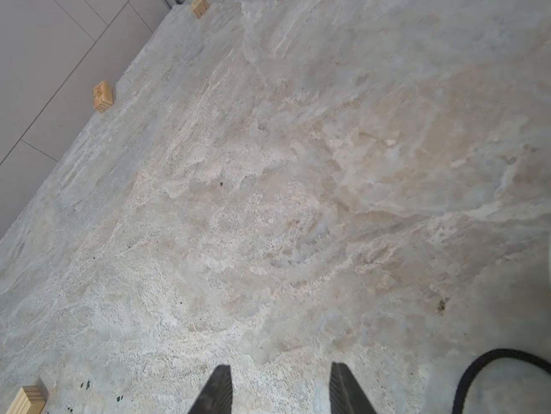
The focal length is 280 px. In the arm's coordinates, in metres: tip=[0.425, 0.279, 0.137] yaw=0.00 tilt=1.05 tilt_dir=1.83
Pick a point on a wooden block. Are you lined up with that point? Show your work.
Wooden block: at (27, 406)
Spot straight below the gripper: (348, 387)
Offset right in the image: about -0.318 m
Offset up in the image: about -0.009 m
Image right, in the arm's axes = (cos(yaw), sin(yaw)) = (cos(0.00), sin(0.00)) = (1.000, 0.000)
Image up, in the arm's axes = (-sin(yaw), cos(yaw)) = (0.000, 1.000)
Move = offset right * image right + offset up * image up = -0.318 * (1.000, 0.000) + (-0.009) * (0.000, 1.000) = (-0.318, -0.009) m
New position = tip + move = (0.425, 0.279) + (-0.318, -0.009) = (0.107, 0.270) m
Distance to move = sqrt((-0.318)^2 + (-0.009)^2) = 0.318 m
Lined up (within 0.02 m)? 0.318 >= 0.02, so no
